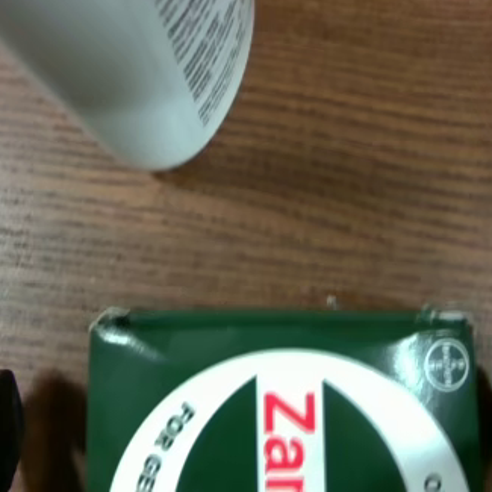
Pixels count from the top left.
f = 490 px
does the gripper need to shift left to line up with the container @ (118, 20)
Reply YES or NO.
YES.
